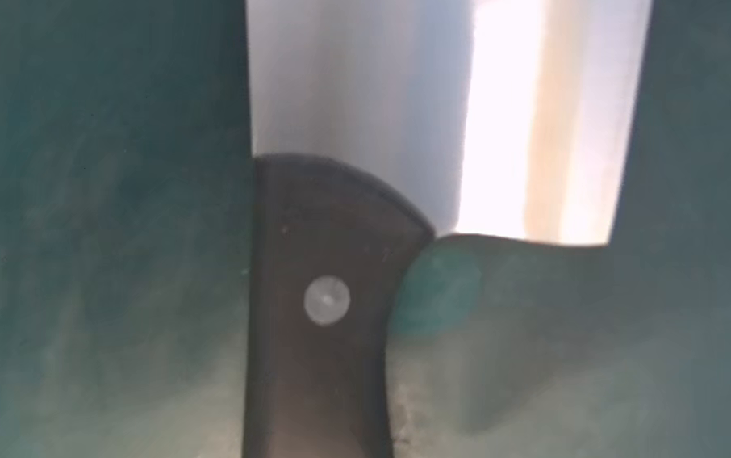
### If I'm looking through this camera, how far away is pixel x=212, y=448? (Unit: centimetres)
10.8 centimetres

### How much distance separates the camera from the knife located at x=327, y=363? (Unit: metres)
0.084 metres

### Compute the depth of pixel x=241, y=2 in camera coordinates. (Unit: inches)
3.8 inches

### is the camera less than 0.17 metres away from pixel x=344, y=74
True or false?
True

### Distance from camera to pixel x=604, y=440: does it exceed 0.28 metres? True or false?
False

